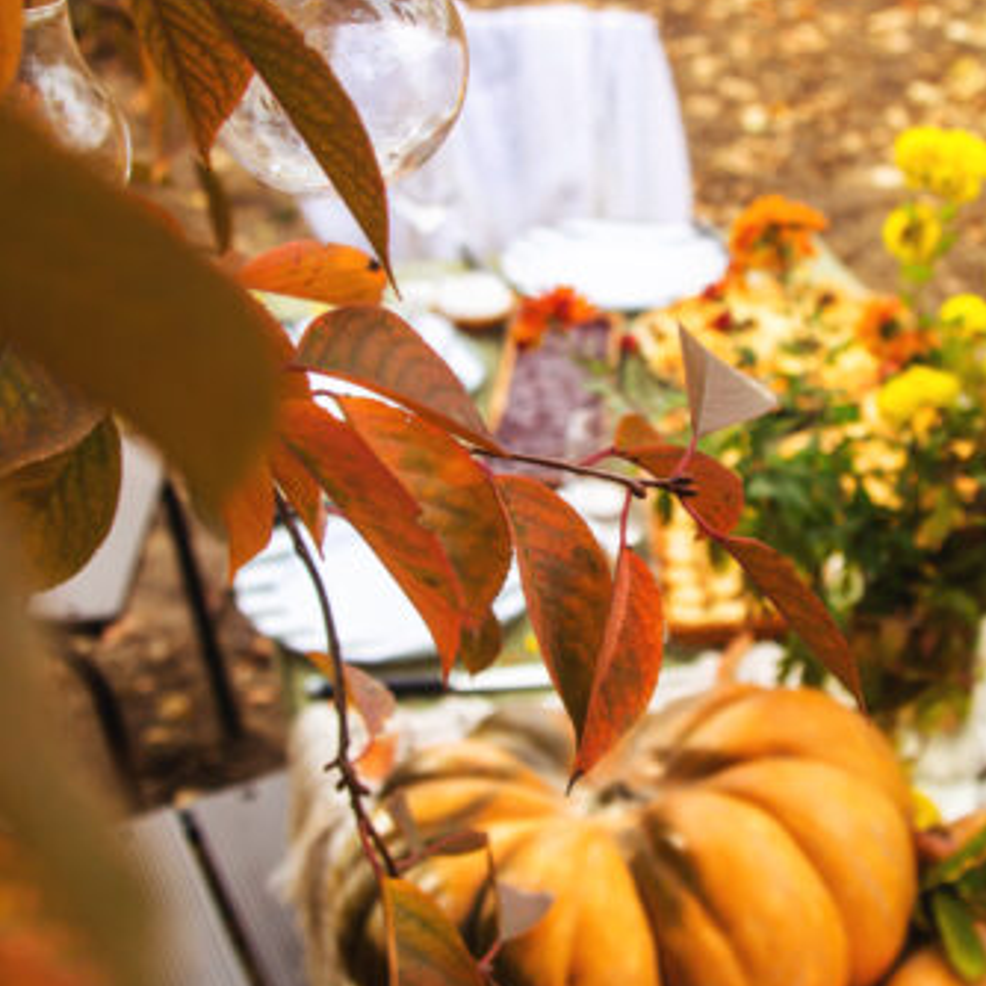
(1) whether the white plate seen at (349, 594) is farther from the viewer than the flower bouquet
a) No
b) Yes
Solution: b
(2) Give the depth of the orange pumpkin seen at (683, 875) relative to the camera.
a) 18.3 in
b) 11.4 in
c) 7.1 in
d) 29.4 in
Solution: d
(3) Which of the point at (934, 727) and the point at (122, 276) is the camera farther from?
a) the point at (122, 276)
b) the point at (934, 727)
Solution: b
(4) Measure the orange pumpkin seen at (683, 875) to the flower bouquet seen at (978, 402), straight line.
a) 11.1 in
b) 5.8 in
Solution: a
